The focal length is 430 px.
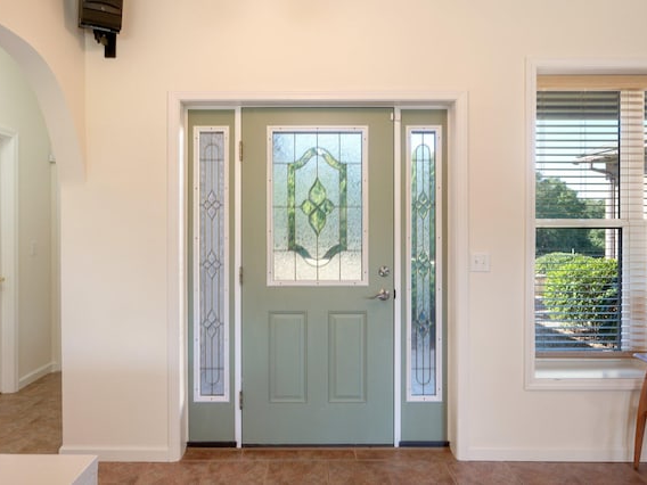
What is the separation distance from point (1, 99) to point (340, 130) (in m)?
2.66

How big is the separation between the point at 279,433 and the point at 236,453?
0.27 meters

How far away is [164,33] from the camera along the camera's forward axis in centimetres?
232

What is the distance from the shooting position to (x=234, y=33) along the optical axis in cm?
233

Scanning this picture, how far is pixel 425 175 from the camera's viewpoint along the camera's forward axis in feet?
8.24

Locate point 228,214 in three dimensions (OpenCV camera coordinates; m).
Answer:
(-0.55, -0.16, 2.47)

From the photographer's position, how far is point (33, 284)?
11.5ft

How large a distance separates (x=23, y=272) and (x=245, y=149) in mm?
2293

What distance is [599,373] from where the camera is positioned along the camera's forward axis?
246 centimetres

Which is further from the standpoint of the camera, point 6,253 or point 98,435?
point 6,253

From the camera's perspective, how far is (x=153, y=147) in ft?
7.65

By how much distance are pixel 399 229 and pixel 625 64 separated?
1517mm

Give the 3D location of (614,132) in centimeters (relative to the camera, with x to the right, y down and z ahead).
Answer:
(168, -63, 251)

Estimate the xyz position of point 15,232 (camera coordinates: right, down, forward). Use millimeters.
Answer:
(-2410, -76, 3267)

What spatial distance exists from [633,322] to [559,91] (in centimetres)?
141

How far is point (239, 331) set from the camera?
2.48 metres

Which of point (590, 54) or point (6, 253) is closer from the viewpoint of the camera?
point (590, 54)

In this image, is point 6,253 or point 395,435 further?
point 6,253

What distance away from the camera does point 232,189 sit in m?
2.47

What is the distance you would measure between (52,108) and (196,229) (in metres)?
0.95

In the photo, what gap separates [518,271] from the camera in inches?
94.6
